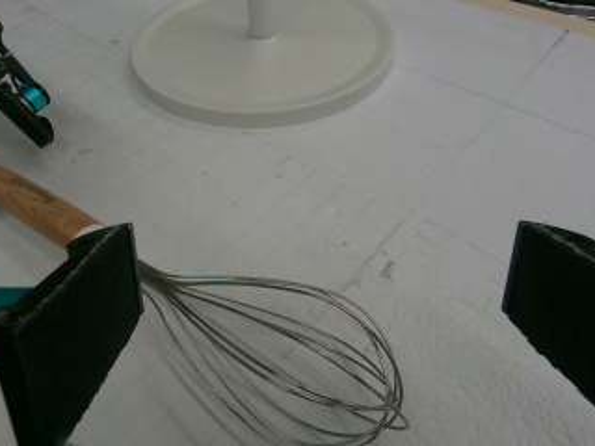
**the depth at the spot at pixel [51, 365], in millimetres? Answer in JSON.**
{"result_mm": 60}

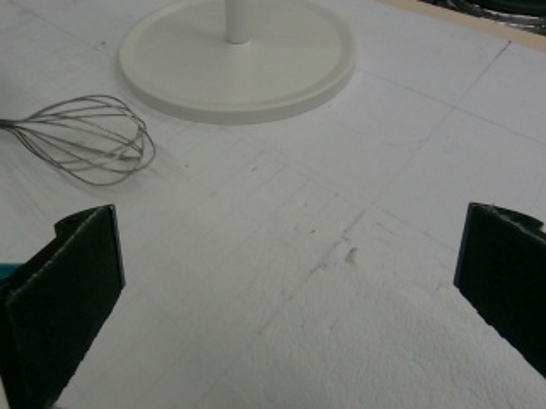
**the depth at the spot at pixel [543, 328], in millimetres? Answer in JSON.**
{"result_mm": 76}

